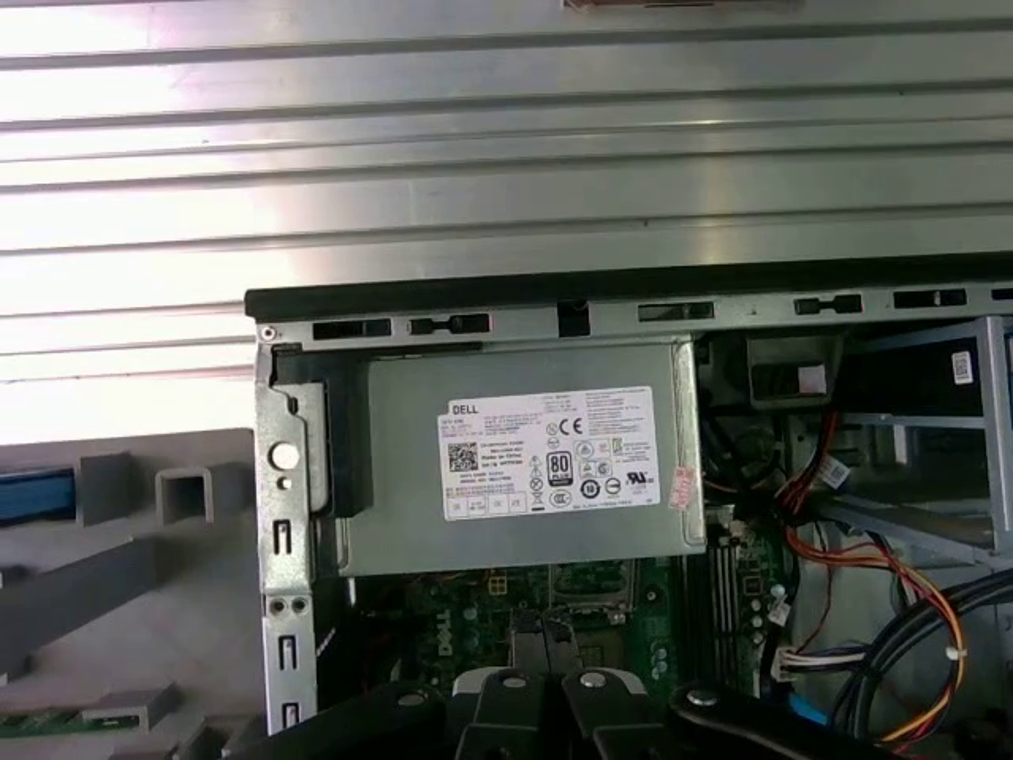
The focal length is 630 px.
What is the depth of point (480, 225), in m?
0.384
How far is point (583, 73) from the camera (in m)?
0.388
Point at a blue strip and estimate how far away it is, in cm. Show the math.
Location: (32, 496)
Opposite edges: (35, 471), (39, 520)
Size in the image = √((39 − 35)² + (520 − 471)²) = 49 px
Real size ≈ 2.5 cm
Depth = focal length × real size / size in the image = 630 × 2.5 / 49 = 32.1 cm
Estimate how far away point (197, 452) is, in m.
0.371
